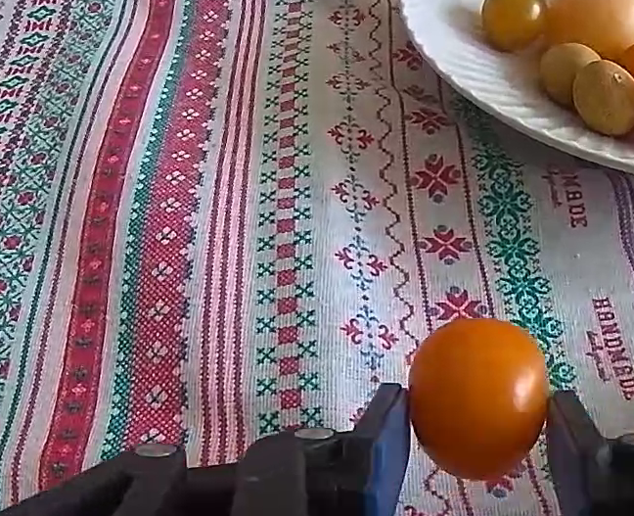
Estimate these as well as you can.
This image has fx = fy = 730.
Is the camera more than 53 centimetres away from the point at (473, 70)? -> No
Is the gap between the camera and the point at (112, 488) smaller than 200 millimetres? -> Yes
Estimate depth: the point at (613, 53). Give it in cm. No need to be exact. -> The distance between the lens and the point at (613, 53) is 27 centimetres.
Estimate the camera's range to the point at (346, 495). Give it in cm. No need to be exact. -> In this image, the depth of the point at (346, 495) is roughly 10 centimetres.
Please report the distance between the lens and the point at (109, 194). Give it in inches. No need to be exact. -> In this image, the depth of the point at (109, 194) is roughly 10 inches.
